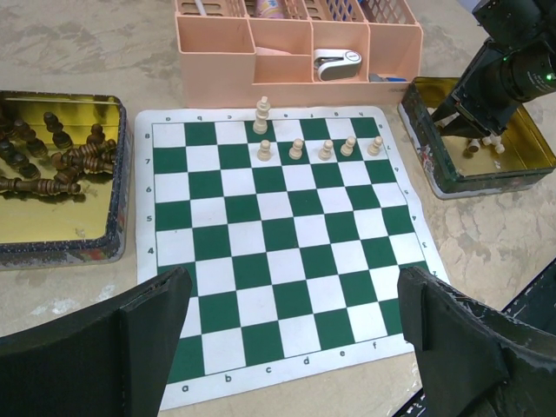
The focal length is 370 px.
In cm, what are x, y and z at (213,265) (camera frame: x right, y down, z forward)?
(-6.5, 5.9, 39.2)

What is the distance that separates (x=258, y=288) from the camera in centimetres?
38.7

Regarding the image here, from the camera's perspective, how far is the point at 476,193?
1.546ft

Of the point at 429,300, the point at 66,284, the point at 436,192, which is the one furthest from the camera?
the point at 436,192

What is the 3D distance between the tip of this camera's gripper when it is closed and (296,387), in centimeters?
24.4

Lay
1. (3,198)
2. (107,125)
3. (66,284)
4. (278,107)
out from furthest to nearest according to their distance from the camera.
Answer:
(278,107) → (107,125) → (3,198) → (66,284)

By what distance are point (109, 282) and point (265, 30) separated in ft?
1.12

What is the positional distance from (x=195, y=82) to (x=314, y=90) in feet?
0.50

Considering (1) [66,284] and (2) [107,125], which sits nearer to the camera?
(1) [66,284]

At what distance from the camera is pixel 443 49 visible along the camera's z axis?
24.95 inches

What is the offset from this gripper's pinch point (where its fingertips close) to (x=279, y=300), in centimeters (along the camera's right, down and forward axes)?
(-0.6, 6.7, 23.5)

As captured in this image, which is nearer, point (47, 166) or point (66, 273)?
point (66, 273)

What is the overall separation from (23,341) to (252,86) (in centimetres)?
43.2

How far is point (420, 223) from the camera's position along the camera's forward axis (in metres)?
0.45

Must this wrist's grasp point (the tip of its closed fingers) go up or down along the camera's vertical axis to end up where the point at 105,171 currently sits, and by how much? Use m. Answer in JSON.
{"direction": "up", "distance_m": 0.066}

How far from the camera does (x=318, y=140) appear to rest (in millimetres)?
493

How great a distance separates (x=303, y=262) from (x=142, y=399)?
0.30 m

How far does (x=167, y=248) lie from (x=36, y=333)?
31.4 centimetres

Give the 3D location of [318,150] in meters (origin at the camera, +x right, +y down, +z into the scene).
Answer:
(0.054, -0.075, 0.484)

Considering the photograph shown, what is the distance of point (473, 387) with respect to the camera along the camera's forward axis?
80mm

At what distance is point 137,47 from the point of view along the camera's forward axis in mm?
530

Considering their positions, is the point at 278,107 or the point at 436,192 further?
the point at 278,107

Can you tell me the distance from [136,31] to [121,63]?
6.7cm

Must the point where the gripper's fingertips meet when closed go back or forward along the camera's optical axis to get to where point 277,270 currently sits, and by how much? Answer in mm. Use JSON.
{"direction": "forward", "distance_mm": 250}

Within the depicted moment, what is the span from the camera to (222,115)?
0.49m

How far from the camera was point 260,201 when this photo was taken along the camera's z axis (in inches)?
17.17

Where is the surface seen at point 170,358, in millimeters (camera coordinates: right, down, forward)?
(-36, 51, 131)
